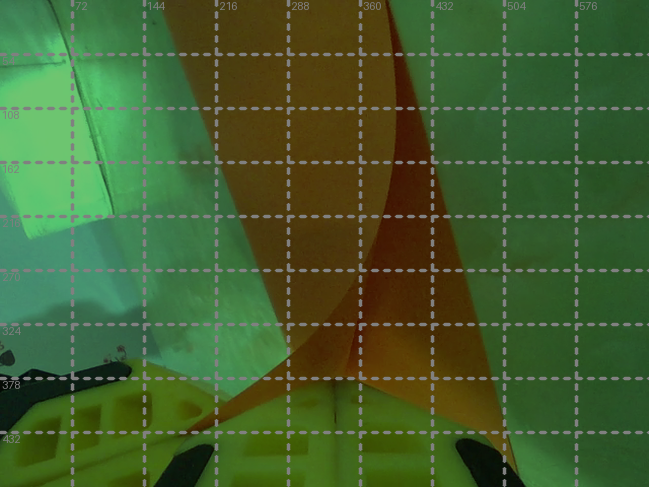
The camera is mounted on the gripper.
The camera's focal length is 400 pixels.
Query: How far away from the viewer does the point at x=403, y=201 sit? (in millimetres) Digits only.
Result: 88
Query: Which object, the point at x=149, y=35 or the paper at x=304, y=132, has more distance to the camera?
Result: point at x=149, y=35
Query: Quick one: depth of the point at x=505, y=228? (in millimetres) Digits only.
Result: 70
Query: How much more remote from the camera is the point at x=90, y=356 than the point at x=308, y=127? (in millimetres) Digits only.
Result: 547
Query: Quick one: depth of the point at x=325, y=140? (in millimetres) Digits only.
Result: 102
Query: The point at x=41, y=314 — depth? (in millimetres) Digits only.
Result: 616
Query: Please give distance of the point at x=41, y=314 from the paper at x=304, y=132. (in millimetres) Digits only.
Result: 691
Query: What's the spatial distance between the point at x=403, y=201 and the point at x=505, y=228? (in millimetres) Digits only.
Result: 24
